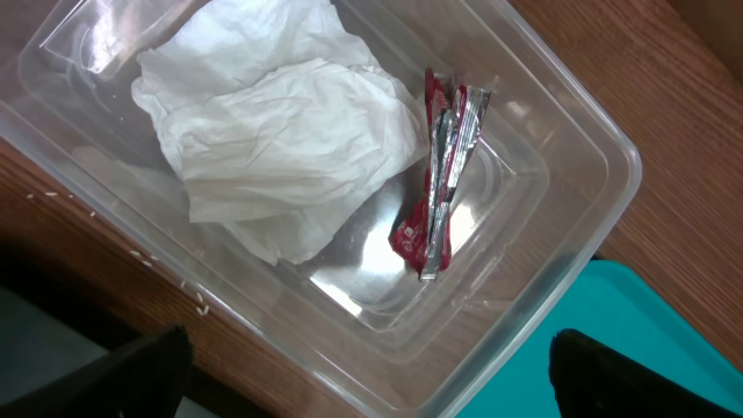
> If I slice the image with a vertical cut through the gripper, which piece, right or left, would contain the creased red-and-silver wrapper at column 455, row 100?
right
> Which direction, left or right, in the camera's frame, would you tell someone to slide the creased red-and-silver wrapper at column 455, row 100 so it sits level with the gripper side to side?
left
